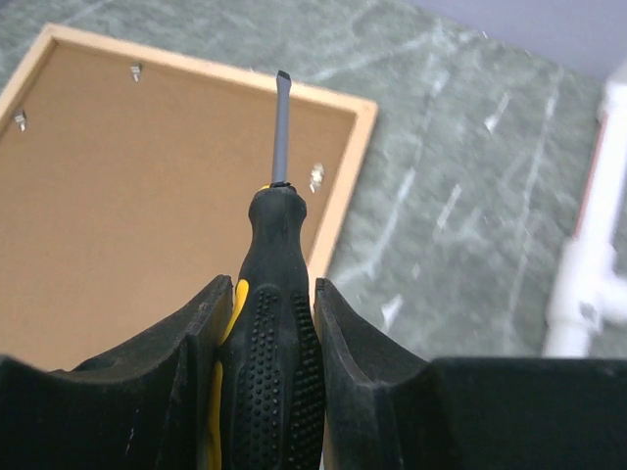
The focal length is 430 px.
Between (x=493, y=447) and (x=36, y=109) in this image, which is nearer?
(x=493, y=447)

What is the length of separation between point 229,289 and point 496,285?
27.1cm

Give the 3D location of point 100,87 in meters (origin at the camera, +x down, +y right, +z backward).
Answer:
(-0.140, -0.202, -0.389)

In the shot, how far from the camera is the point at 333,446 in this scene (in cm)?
9.0

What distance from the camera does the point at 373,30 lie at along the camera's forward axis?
421 millimetres

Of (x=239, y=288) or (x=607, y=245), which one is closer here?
(x=239, y=288)

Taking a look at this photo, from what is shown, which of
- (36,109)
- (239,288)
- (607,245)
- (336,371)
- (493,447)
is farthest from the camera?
(36,109)

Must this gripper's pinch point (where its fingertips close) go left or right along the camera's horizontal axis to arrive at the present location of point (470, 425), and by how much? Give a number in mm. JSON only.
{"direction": "right", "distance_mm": 26}

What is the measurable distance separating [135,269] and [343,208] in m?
0.17

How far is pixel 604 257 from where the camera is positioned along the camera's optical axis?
0.32 m

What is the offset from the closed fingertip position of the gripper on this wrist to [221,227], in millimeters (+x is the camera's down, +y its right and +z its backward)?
(-24, -61, -197)

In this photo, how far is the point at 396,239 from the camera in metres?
0.35

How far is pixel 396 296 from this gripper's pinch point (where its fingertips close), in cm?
20.9

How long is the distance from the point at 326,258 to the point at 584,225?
198 millimetres

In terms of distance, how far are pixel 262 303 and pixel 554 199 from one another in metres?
0.33

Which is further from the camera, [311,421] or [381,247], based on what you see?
[381,247]

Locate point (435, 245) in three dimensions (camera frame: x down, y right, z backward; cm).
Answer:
(0.8, 9.9, -35.2)

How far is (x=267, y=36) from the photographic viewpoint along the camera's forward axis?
419 millimetres

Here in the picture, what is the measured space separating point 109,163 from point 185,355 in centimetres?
33.3

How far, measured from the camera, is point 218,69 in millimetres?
394

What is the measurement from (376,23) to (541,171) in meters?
0.21

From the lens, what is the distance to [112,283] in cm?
33.1

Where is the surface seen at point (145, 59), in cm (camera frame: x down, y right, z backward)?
(-16.8, -16.1, -39.6)

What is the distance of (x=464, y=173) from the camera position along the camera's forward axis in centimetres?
37.3

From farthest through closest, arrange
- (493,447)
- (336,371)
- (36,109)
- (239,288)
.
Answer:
(36,109), (239,288), (336,371), (493,447)

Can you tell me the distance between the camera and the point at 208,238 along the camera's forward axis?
0.34 meters

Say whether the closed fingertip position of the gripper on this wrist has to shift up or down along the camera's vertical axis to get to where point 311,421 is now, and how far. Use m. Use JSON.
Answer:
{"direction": "down", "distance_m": 0.026}
